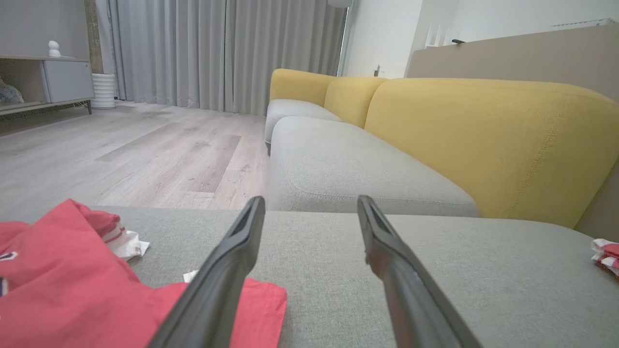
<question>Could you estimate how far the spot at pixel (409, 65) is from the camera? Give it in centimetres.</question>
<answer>168.7 cm</answer>
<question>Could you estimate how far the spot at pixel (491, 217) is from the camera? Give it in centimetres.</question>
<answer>66.0 cm</answer>
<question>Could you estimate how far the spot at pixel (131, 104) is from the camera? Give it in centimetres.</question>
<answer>291.2 cm</answer>
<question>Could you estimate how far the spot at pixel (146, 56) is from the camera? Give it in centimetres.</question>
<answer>294.9 cm</answer>
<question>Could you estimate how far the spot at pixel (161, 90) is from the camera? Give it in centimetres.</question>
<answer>313.0 cm</answer>
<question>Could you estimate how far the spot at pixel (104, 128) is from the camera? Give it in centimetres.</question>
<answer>185.1 cm</answer>
